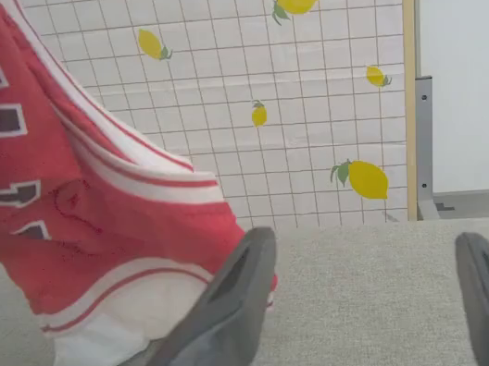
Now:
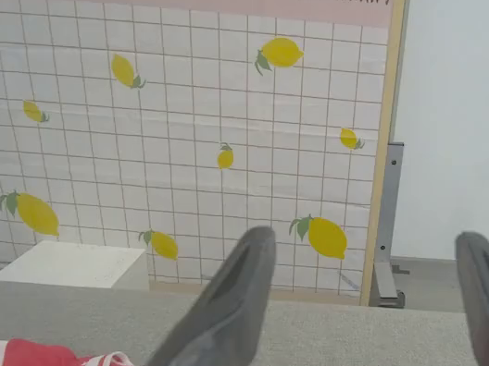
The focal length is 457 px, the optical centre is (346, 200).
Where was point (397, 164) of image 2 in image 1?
[428, 98]
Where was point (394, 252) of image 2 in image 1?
[437, 189]
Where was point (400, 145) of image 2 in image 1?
[428, 78]
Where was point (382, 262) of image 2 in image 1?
[425, 200]
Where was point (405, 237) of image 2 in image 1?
[445, 173]
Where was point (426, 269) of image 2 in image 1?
[471, 204]
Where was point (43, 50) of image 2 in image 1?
[74, 37]
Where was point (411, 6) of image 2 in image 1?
out of view
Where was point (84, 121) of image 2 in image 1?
[123, 100]
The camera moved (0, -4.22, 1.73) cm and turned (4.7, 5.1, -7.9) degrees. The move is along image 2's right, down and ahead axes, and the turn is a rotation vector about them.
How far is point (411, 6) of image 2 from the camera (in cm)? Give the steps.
Same point in image 1: out of view, so can't triangulate
Depth ≈ 94.6 cm
